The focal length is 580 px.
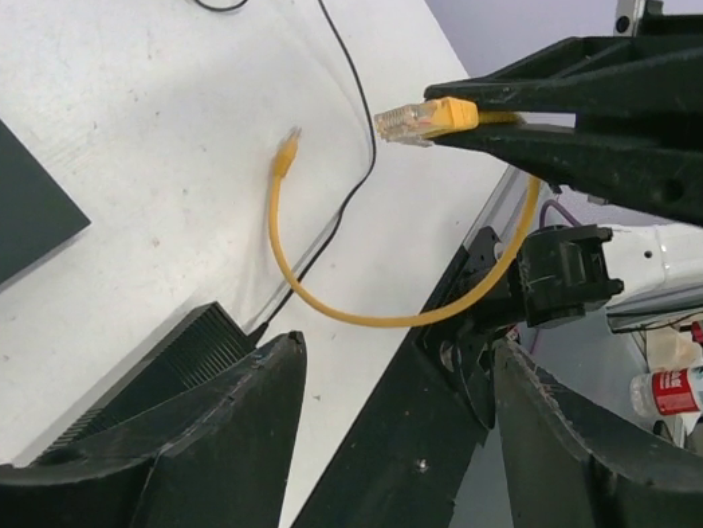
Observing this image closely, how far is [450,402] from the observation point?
52.8 cm

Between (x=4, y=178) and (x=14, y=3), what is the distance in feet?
0.40

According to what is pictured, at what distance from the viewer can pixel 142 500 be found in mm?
67

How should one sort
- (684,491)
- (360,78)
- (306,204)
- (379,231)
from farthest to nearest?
1. (360,78)
2. (379,231)
3. (306,204)
4. (684,491)

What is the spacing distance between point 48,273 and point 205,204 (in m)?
0.11

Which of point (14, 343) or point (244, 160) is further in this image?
point (244, 160)

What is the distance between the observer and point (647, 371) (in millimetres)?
886

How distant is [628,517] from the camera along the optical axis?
0.05 metres

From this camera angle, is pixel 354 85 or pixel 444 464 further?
pixel 354 85

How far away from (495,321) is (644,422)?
0.44m

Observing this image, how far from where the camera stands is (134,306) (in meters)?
0.36

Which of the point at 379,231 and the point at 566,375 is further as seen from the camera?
the point at 566,375

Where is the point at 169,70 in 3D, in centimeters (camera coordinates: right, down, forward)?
(-12.4, -13.3, 41.9)

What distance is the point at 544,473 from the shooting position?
8.5cm

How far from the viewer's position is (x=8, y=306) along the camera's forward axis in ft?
1.03

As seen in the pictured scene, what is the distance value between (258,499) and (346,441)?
1.113ft

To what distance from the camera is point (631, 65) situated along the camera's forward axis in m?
0.17

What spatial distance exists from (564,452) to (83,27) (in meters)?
0.41

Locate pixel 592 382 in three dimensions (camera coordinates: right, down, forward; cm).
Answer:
(32.1, 15.7, 73.9)

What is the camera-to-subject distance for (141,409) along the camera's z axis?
316 millimetres

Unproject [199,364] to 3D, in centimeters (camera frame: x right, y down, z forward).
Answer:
(-8.7, 5.8, 34.6)

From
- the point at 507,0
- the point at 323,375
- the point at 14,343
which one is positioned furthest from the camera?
the point at 507,0

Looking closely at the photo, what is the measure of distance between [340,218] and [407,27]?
0.28 metres
